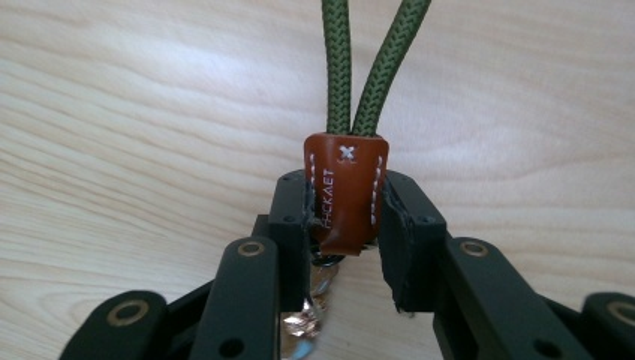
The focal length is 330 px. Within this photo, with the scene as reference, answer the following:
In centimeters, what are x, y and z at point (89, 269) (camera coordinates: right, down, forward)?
(-10.5, 4.1, 14.9)

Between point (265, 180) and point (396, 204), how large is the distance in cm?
7.3

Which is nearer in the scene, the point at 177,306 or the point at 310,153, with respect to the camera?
the point at 177,306

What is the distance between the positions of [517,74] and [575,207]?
6.3 cm

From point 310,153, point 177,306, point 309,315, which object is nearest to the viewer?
point 177,306

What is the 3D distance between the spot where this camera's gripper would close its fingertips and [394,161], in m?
0.043

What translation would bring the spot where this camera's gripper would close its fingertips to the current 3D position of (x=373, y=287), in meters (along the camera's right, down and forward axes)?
(0.016, 0.038, 0.030)

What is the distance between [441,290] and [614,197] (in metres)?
0.118

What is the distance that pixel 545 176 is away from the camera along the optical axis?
14.0 cm

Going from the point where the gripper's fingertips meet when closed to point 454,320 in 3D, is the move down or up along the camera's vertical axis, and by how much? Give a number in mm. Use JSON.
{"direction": "down", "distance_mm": 23}

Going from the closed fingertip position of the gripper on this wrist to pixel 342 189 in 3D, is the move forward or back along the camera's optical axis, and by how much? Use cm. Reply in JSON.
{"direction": "back", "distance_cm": 2.1}

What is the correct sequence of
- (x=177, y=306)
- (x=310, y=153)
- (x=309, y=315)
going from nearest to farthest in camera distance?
(x=177, y=306), (x=310, y=153), (x=309, y=315)

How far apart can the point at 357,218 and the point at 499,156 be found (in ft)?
0.282

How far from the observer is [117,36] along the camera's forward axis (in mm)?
150

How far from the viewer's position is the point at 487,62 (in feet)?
0.465

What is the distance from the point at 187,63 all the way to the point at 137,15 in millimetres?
33

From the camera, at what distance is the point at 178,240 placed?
0.482 feet

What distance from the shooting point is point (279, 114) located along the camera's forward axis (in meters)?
0.146

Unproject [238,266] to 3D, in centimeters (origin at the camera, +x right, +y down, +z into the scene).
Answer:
(-1.6, 1.7, 6.6)

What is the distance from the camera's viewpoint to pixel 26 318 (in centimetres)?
14.9

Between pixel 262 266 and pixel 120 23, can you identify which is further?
pixel 120 23

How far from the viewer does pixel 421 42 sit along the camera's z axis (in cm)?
14.3

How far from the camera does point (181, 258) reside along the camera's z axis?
0.147 m

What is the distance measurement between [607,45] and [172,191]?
0.660 feet

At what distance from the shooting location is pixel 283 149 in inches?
5.73

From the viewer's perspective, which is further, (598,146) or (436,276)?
(598,146)

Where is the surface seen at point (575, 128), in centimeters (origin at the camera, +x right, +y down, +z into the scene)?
(11.3, -2.3, 14.0)
